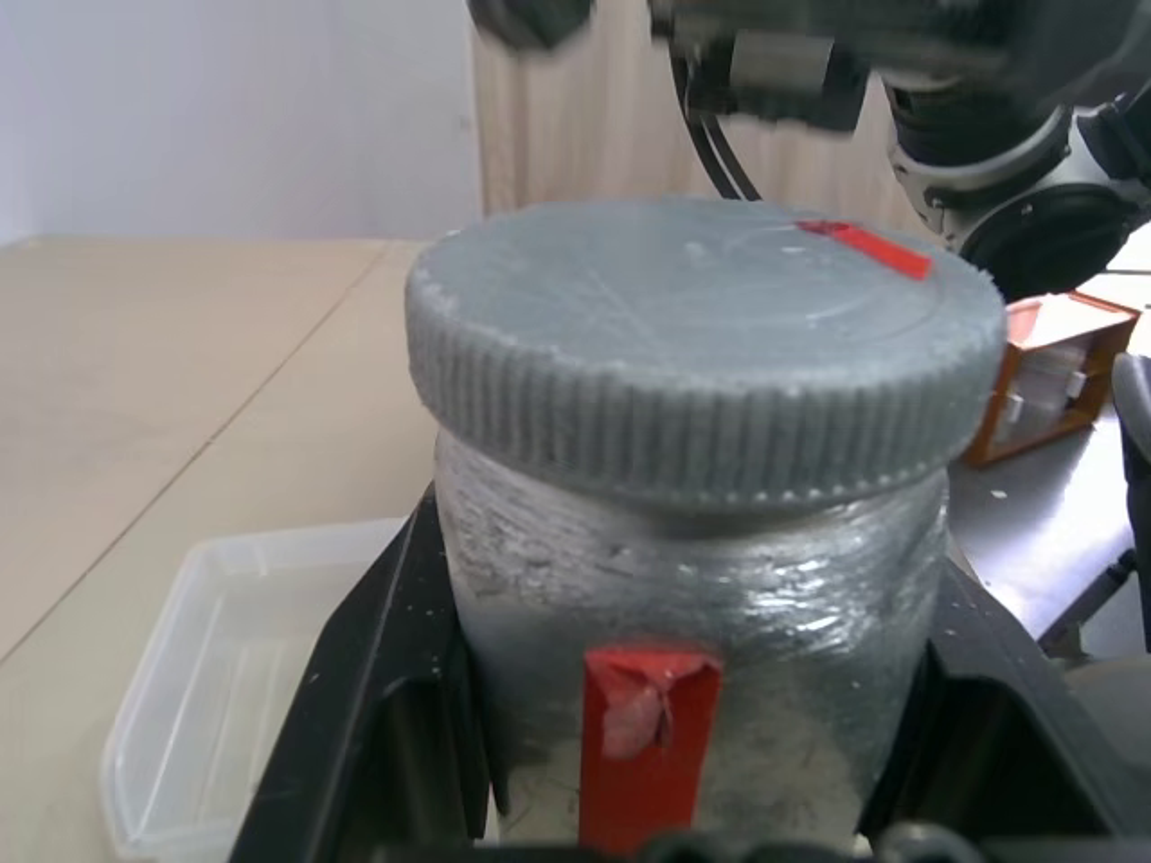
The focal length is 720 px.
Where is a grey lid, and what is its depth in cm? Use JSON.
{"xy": [788, 403], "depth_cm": 5.2}
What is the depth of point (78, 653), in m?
0.266
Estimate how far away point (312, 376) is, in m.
0.472
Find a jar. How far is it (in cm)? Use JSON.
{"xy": [705, 412], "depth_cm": 5.2}
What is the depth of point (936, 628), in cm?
6.4
